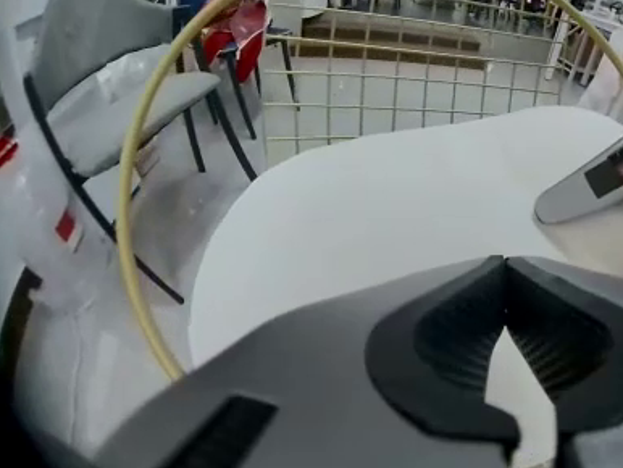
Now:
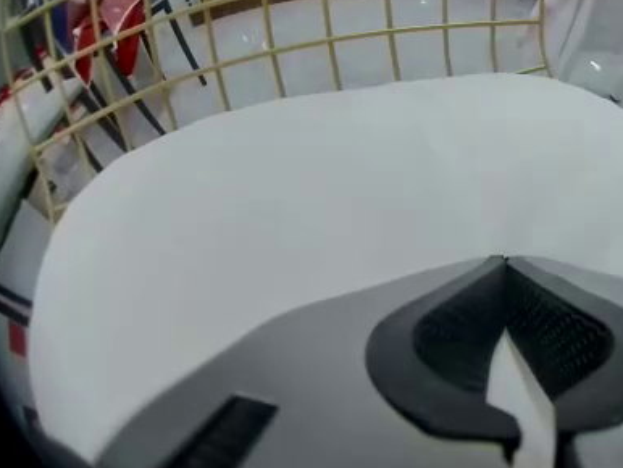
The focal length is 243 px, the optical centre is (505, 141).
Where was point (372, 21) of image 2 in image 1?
[441, 97]
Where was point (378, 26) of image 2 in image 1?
[445, 103]
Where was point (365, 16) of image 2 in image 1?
[436, 90]
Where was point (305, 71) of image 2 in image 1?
[384, 124]
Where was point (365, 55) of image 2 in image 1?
[434, 122]
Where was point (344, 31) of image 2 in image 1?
[419, 97]
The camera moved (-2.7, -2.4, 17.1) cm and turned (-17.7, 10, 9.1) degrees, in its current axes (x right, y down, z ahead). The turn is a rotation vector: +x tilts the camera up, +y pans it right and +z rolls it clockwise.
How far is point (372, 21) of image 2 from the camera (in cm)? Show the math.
Match in image 1: (441, 97)
Lens distortion: too large to triangulate
Depth by eye ≈ 122.2 cm
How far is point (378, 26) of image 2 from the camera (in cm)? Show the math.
Match in image 1: (445, 103)
Lens distortion: too large to triangulate
Depth by eye ≈ 119.3 cm
